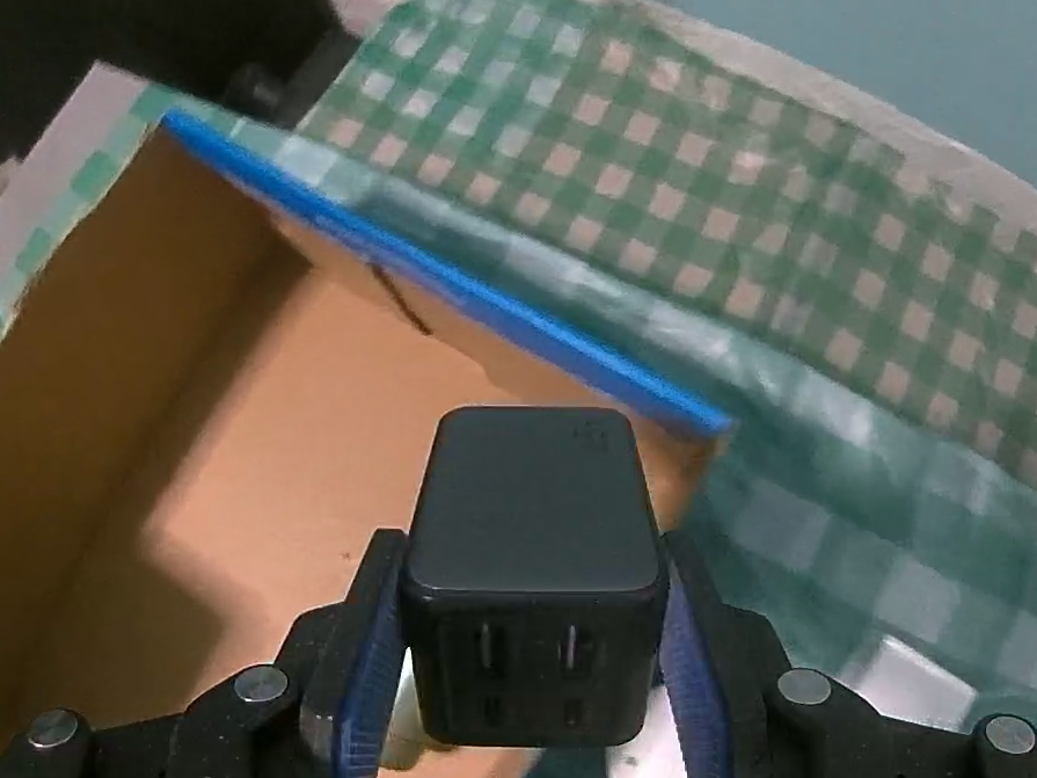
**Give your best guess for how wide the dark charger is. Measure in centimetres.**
3.6 cm or so.

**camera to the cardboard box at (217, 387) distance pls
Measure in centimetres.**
Somewhere near 31.3 cm.

